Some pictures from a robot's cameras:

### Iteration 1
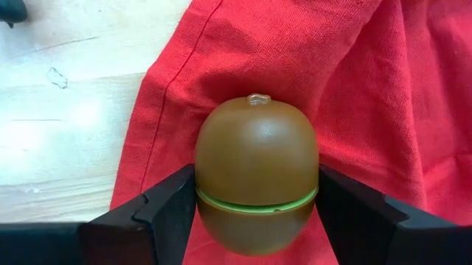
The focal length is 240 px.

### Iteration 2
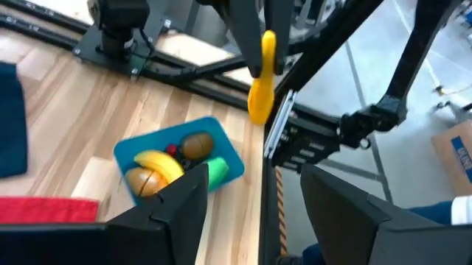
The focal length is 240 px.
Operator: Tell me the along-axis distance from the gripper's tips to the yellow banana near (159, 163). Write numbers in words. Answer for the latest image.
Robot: Twenty-six centimetres.
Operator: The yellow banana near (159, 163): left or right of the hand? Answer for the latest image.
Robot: Left.
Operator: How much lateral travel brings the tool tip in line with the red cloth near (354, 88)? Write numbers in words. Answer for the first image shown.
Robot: Four centimetres right.
